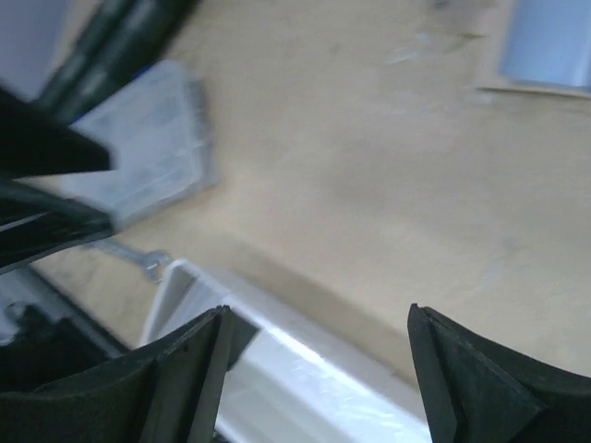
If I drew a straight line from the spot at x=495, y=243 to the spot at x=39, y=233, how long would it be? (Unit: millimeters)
The distance is about 280 millimeters.
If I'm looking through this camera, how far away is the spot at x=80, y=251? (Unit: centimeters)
That's 53.7 centimeters.
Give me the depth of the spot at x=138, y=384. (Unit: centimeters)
Depth: 7.9 centimeters.
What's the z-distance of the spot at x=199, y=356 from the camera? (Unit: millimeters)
114 millimeters or so.
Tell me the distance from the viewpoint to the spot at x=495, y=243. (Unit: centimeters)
It's 27.7 centimeters away.
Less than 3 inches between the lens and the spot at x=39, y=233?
No.
